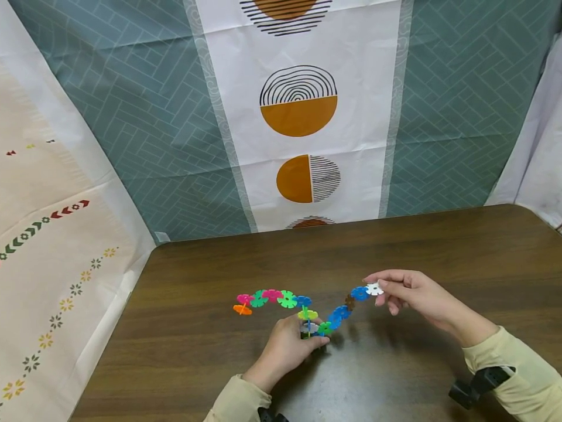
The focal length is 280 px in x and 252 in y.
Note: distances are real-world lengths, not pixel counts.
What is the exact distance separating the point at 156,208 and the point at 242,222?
0.222 m

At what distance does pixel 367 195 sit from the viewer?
696mm

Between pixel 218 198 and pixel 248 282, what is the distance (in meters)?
0.236

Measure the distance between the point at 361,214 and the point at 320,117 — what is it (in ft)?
1.020

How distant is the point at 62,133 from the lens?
50.2 centimetres

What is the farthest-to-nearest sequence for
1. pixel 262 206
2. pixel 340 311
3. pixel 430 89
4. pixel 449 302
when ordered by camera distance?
pixel 262 206 > pixel 430 89 > pixel 340 311 > pixel 449 302

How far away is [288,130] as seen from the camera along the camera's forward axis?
585mm

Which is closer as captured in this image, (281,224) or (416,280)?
(416,280)

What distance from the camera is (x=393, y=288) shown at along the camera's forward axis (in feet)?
1.424

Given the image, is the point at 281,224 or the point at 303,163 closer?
the point at 303,163

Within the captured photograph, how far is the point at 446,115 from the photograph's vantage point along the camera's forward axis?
56.5 cm

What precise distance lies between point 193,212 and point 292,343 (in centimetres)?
43.4

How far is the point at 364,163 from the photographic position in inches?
25.11

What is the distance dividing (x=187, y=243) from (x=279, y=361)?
483 mm

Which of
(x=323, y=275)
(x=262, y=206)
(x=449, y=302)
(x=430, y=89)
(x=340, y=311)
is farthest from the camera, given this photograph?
(x=262, y=206)

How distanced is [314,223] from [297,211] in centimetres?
6.9

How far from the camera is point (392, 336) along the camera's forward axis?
498mm

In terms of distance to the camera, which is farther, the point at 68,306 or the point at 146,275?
the point at 146,275

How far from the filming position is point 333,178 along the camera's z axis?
2.174 feet

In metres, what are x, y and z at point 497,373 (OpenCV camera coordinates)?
(0.264, 0.219, 0.341)

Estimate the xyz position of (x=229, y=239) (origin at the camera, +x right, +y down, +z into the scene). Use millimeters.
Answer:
(-146, 90, 779)

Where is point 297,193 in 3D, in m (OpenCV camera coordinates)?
(0.041, -0.049, 0.679)

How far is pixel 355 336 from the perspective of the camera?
20.10 inches
